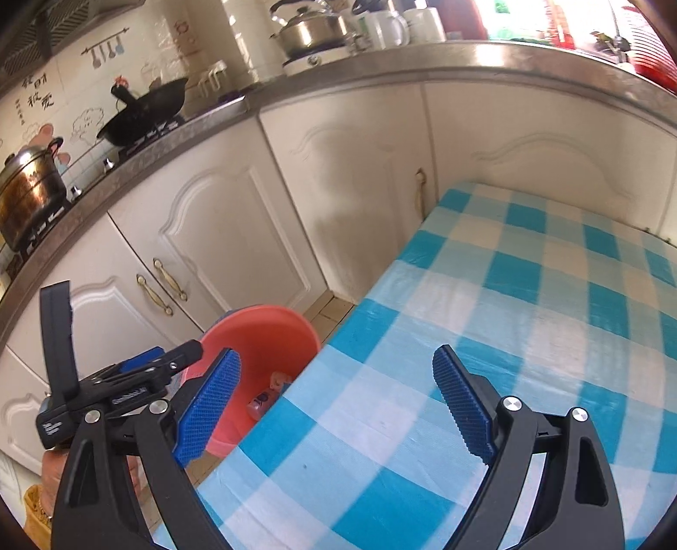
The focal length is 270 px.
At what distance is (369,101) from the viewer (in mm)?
373

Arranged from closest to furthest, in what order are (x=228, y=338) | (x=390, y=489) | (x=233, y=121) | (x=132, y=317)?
(x=390, y=489) < (x=228, y=338) < (x=132, y=317) < (x=233, y=121)

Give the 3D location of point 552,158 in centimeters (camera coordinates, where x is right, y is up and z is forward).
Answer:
(28.8, 15.9, 24.8)

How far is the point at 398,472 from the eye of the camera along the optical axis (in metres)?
0.130

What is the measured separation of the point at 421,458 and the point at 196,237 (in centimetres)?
59.2

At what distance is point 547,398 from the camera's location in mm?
129

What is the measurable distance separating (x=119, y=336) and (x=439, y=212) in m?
0.667

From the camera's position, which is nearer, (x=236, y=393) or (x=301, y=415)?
(x=301, y=415)

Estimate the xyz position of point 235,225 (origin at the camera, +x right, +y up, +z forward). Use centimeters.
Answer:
(-25.2, 12.1, 61.6)

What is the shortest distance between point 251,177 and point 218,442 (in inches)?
22.54

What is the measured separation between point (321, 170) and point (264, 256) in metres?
0.286

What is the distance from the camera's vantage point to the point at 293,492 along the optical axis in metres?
0.132

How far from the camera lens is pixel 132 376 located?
0.127m

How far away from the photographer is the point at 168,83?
1.491 feet

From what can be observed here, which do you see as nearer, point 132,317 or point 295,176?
point 132,317

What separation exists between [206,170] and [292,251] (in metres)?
0.355

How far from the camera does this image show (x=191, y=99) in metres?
0.724

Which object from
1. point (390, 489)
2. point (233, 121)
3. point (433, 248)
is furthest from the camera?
point (233, 121)

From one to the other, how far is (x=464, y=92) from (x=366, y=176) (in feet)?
0.859

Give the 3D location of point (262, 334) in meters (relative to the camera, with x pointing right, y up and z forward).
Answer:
(-0.123, -0.095, 0.413)

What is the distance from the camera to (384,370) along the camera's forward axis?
0.617 ft

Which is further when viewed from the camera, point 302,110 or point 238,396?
point 302,110

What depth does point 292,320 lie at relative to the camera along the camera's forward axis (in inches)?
14.55
